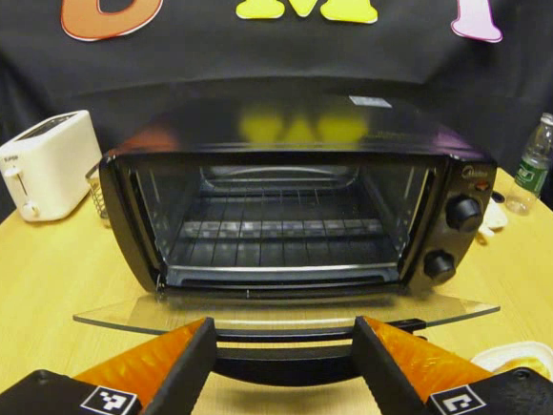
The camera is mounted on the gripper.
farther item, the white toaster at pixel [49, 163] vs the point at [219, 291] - The white toaster at pixel [49, 163].
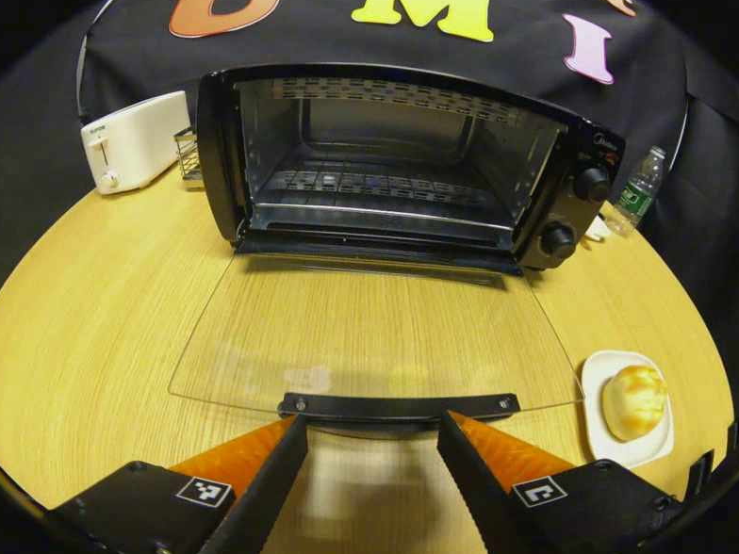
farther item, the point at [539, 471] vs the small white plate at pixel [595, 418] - The small white plate at pixel [595, 418].
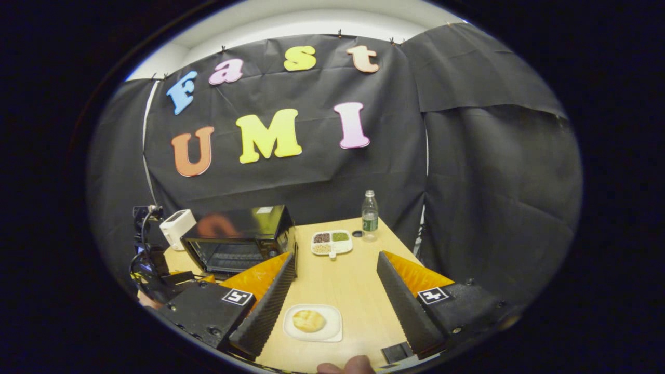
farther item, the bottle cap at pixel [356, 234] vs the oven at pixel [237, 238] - The bottle cap.
